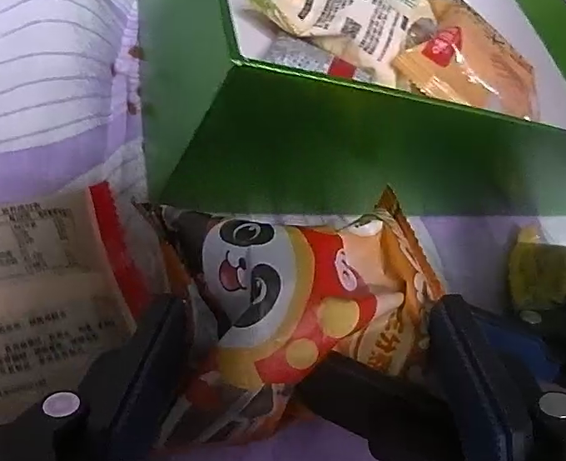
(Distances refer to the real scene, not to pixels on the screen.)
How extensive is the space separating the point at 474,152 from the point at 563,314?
0.209 feet

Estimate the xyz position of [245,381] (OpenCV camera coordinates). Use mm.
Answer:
(-8, 32, 106)

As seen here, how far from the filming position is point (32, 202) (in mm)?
132

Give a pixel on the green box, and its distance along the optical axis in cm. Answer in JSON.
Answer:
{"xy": [284, 144], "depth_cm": 13.8}

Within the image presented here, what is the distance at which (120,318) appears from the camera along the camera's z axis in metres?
0.13

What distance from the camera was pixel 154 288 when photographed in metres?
0.14

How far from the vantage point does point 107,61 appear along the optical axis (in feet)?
0.56

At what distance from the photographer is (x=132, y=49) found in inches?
7.21

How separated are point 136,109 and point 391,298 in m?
0.11

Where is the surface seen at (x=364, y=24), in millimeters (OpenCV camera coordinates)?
(34, -88, 205)

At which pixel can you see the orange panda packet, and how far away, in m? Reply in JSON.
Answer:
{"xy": [292, 311], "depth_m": 0.109}

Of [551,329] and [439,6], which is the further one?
[439,6]

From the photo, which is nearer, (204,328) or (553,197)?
(204,328)

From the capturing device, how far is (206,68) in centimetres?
11.8

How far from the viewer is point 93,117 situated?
6.23 inches

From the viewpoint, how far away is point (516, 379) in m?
0.09

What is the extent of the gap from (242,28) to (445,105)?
0.12 metres

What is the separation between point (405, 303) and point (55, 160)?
0.360ft
